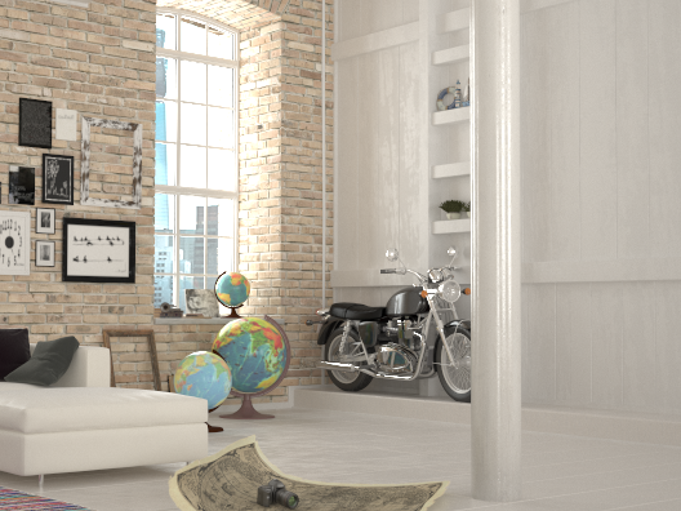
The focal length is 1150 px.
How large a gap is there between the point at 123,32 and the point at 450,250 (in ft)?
11.2

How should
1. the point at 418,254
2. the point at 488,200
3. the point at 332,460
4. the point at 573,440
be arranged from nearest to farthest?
the point at 488,200 → the point at 332,460 → the point at 573,440 → the point at 418,254

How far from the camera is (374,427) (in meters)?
9.12

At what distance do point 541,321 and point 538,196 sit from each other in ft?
3.35

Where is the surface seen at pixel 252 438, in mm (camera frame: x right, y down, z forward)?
(-466, 960, 6023)

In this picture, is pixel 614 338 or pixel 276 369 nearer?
pixel 614 338

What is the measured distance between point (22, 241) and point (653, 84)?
197 inches

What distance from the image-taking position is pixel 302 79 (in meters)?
11.2

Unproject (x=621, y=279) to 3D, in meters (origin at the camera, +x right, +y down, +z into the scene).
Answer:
(2.10, 0.18, 8.97)

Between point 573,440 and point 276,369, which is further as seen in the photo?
point 276,369

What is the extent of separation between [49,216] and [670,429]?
4967 millimetres

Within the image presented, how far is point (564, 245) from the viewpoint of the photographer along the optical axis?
372 inches

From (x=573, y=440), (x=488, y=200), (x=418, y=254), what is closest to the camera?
(x=488, y=200)

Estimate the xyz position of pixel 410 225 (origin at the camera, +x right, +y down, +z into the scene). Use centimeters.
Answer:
(63, -28, 1067)

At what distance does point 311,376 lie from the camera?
438 inches

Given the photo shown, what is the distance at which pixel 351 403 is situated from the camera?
10346 mm

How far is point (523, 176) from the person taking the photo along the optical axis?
32.0 ft

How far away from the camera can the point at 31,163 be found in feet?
30.0

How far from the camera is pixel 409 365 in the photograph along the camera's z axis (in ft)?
32.7

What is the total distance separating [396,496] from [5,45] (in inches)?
211

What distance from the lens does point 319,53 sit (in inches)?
447

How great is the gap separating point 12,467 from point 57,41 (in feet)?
15.4
